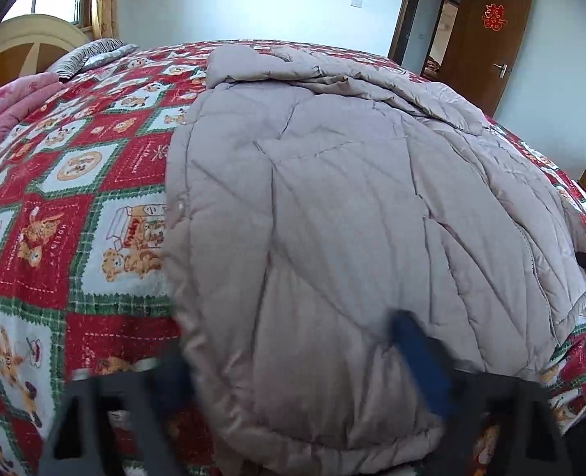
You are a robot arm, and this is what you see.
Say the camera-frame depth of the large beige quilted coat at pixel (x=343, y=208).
5.2 inches
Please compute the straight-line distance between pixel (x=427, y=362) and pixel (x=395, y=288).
1.8 inches
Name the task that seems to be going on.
folding or spreading out quilted fabric
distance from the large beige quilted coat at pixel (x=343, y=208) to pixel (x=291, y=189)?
1.2 inches
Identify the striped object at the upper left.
a pillow
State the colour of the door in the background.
brown
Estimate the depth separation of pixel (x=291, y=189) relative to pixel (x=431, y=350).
2.5 inches
